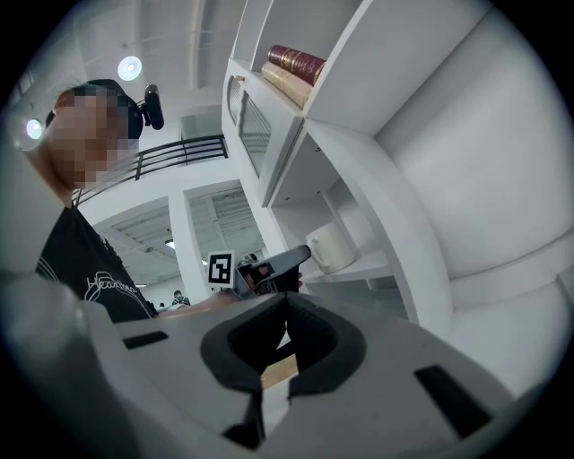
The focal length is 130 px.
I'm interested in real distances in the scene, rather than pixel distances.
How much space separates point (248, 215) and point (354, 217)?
3069 mm

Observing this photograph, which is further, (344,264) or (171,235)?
(171,235)

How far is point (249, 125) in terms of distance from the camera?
34.5cm

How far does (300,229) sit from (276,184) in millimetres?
156

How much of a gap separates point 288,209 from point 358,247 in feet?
0.93

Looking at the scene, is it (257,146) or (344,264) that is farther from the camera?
(257,146)

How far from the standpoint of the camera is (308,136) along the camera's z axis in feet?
0.67

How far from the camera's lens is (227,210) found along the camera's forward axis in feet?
8.64

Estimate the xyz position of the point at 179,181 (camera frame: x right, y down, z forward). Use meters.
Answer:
(-1.400, -0.600, 1.445)

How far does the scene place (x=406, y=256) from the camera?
134mm

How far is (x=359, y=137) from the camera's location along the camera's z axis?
0.23 meters

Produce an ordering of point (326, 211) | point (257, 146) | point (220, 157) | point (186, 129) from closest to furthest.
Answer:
point (257, 146) → point (326, 211) → point (220, 157) → point (186, 129)

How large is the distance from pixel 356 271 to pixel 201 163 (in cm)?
220.6

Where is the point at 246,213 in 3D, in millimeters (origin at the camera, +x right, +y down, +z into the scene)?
(-976, -326, 3124)

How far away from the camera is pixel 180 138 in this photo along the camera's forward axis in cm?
214.9

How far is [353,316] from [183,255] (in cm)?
159.8

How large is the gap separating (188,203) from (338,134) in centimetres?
194.5

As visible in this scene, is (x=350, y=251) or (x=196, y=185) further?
(x=196, y=185)

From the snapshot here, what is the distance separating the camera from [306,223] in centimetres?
43.1

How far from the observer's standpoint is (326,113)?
0.587ft

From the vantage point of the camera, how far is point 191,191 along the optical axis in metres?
1.51

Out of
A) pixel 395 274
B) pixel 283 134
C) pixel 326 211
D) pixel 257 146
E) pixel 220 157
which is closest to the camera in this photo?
pixel 395 274

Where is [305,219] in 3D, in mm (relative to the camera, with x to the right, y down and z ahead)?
(58, -27, 436)
